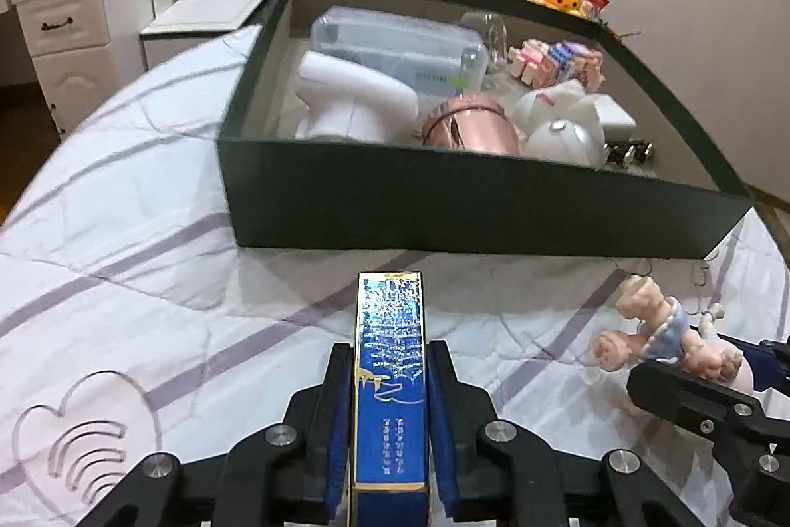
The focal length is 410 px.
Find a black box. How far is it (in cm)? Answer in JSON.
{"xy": [292, 194], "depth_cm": 14.2}
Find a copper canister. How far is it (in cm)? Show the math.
Position in the image: (473, 122)
Opposite edges: (427, 117), (513, 126)
Span in the image = √((513 − 427)² + (126 − 117)²) = 86 px
Actual span ≈ 3.9 cm
Depth = focal length × actual span ÷ span in the image = 410 × 3.9 ÷ 86 = 18.6 cm
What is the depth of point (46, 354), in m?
0.114
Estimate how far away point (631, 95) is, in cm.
27.3
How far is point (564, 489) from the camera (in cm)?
6.4
